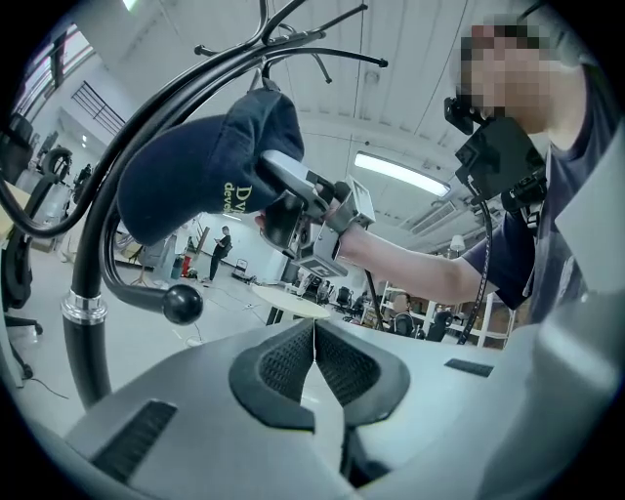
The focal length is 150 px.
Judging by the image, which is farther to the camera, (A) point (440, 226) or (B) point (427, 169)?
(A) point (440, 226)

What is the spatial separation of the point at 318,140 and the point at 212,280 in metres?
4.00

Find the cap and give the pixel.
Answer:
(204, 165)

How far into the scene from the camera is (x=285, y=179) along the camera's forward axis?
162 millimetres

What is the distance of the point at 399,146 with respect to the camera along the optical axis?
1.44 metres

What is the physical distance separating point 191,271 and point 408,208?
480.6 cm

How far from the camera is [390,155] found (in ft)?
5.33

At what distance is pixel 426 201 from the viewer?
2.09 metres

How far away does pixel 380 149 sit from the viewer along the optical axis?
160.1 cm

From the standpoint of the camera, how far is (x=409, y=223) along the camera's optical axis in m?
2.84

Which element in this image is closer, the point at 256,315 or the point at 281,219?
the point at 281,219

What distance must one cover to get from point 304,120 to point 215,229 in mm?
5509

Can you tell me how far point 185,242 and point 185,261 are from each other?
84.6 cm

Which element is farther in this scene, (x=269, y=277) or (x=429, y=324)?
(x=269, y=277)

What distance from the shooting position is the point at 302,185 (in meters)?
0.17

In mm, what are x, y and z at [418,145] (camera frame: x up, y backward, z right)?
(1123, -1212, 1160)

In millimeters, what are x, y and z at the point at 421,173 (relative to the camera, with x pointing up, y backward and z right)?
(833, -1311, 1207)

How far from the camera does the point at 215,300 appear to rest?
2.44m
